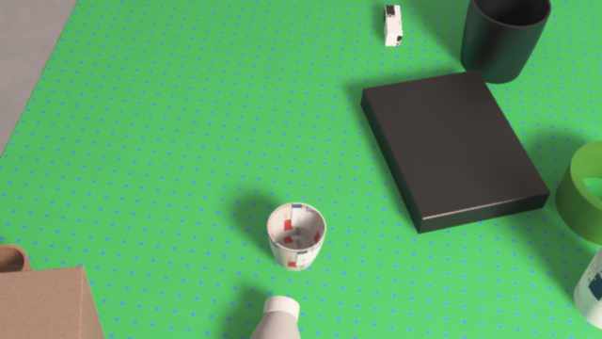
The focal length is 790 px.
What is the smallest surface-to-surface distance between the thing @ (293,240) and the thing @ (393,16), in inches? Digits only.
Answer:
11.2
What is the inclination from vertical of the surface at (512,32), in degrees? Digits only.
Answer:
0
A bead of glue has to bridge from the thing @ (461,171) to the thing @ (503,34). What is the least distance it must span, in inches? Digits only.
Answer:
0.4
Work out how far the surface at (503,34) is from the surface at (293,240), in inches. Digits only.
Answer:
12.5
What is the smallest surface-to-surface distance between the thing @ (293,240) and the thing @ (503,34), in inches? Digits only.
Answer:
11.3
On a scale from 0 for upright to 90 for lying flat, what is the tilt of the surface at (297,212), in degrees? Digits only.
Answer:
7
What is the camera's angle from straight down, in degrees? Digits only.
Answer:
39
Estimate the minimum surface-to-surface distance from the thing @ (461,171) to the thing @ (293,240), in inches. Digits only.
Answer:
3.8
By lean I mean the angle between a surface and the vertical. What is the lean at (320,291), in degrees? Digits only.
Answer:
90
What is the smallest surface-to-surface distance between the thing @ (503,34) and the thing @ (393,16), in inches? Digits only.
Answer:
2.7
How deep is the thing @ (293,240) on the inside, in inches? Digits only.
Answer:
1.6
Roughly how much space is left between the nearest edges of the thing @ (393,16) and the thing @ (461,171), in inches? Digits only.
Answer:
3.1
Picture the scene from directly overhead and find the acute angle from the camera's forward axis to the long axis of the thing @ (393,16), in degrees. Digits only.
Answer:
3
